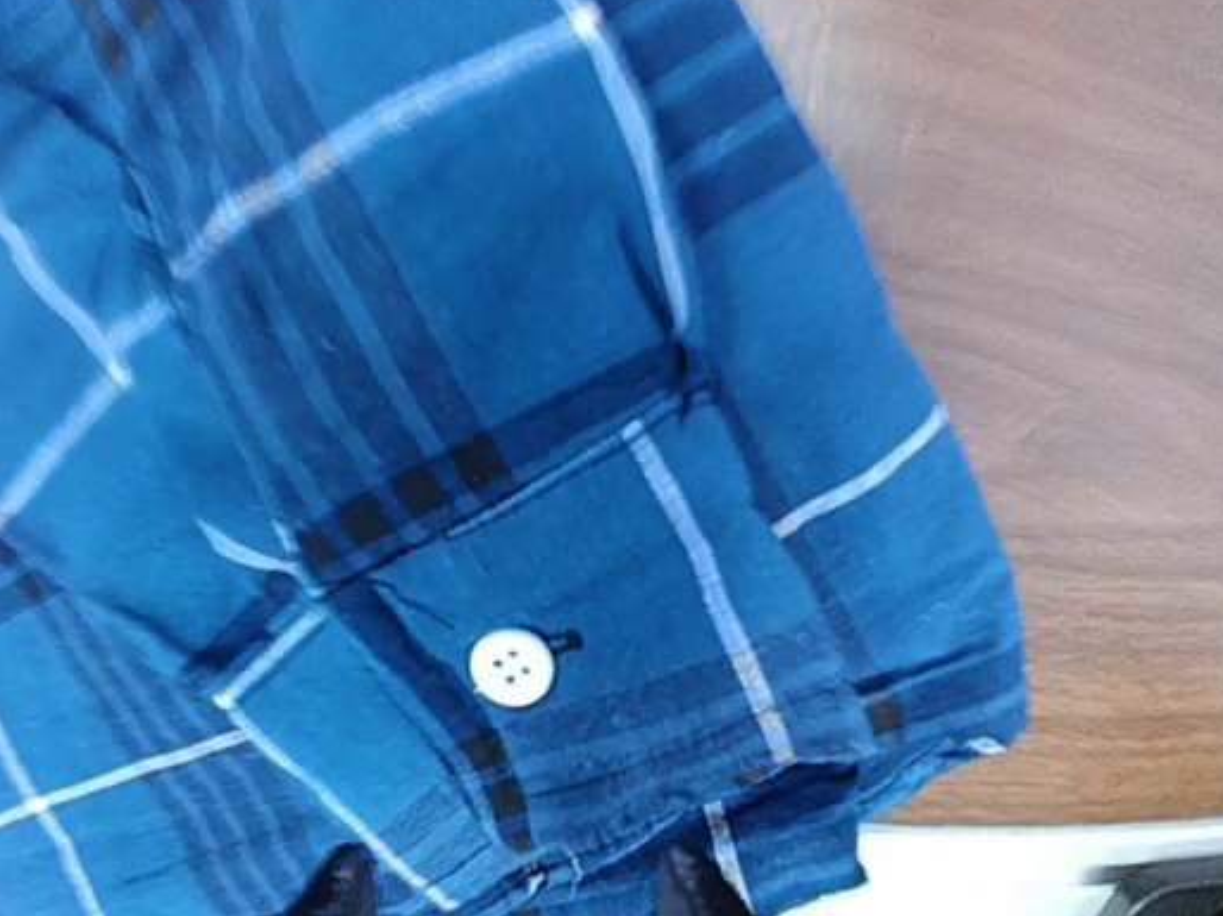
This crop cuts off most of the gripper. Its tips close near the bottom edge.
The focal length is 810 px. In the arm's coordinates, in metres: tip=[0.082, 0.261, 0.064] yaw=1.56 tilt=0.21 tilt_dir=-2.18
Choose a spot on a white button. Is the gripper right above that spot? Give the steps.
White button: at (510, 667)
Going straight down, the gripper lands at: (556, 718)
Offset right in the picture ≈ -0.008 m
Offset up in the picture ≈ 0.008 m
Picture right, in the arm's axes = (cos(yaw), sin(yaw)) = (cos(1.56), sin(1.56)) = (0.011, 1.000)
Picture up, in the arm's axes = (-sin(yaw), cos(yaw)) = (-1.000, 0.011)
Move = offset right × picture right + offset up × picture up = -0.008 × (0.011, 1.000) + 0.008 × (-1.000, 0.011) = (-0.008, -0.008) m
New position = tip + move = (0.082, 0.261) + (-0.008, -0.008) = (0.074, 0.253) m
Distance to move = √((-0.008)² + (-0.008)²) = 0.011 m
Lined up (within 0.02 m)? 0.011 < 0.02, so yes
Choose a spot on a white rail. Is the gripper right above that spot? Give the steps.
White rail: at (1062, 874)
Going straight down, the gripper lands at: (556, 718)
Offset right in the picture ≈ 0.124 m
Offset up in the picture ≈ -0.063 m
Picture right, in the arm's axes = (cos(yaw), sin(yaw)) = (cos(1.56), sin(1.56)) = (0.011, 1.000)
Picture up, in the arm's axes = (-sin(yaw), cos(yaw)) = (-1.000, 0.011)
Move = offset right × picture right + offset up × picture up = 0.124 × (0.011, 1.000) + (-0.063) × (-1.000, 0.011) = (0.064, 0.123) m
New position = tip + move = (0.082, 0.261) + (0.064, 0.123) = (0.146, 0.384) m
Distance to move = √(0.064² + 0.123²) = 0.139 m
Lined up (within 0.02 m)? 0.139 ≥ 0.02, so no
